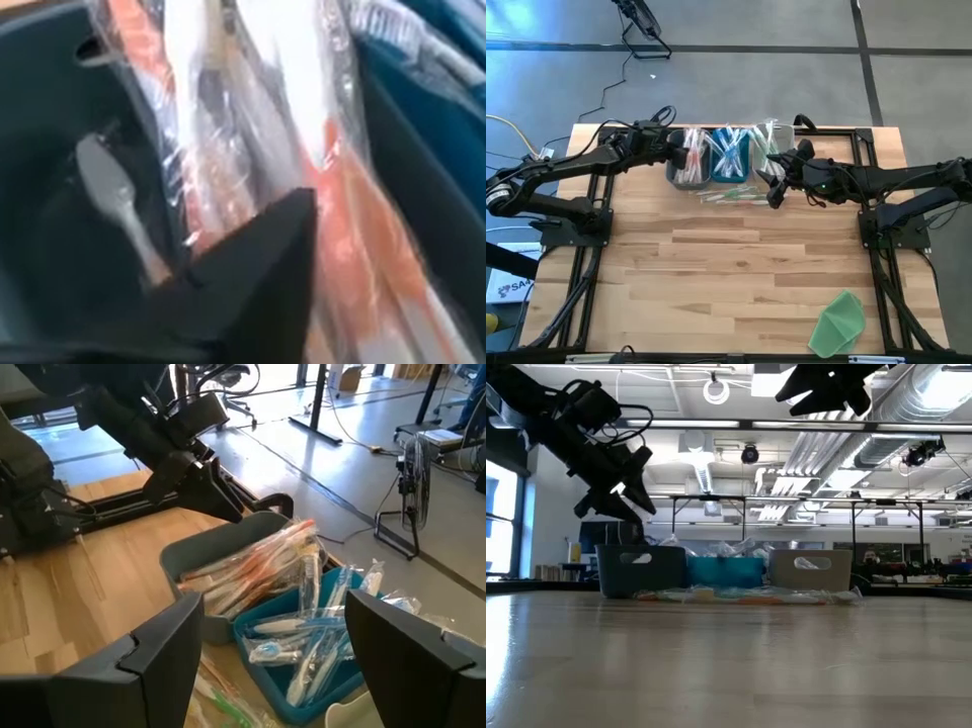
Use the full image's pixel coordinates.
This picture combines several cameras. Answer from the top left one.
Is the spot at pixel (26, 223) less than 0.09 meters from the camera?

no

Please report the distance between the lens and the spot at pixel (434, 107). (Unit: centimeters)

21 centimeters

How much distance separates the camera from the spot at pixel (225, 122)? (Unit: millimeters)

179 millimeters

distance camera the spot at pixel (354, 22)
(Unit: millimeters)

193 millimeters

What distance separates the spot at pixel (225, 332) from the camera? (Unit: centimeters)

6 centimeters

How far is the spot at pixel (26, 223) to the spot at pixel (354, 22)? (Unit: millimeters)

125 millimeters

